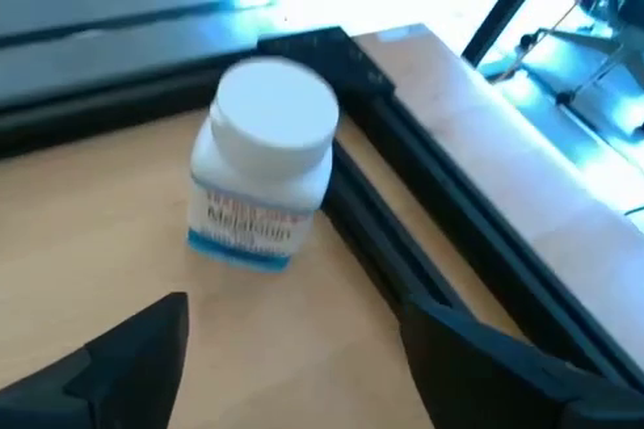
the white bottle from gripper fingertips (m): 0.049
